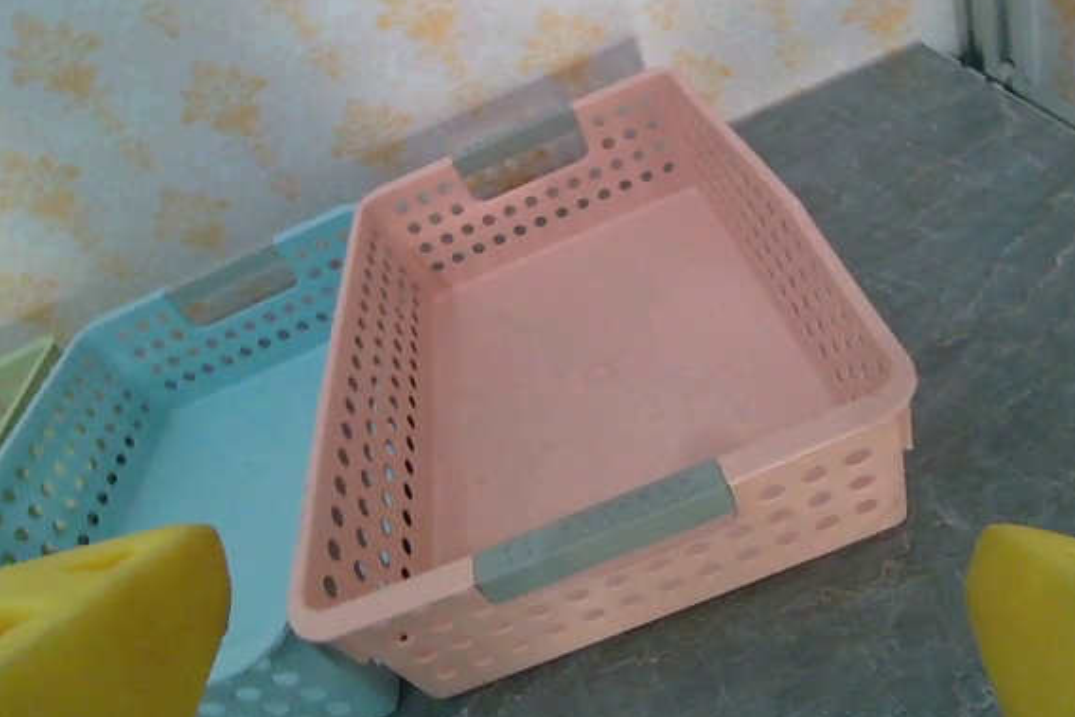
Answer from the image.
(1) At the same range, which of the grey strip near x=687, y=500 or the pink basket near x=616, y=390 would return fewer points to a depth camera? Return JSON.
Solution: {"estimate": "the grey strip"}
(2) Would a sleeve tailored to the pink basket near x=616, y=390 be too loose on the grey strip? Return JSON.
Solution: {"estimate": "yes"}
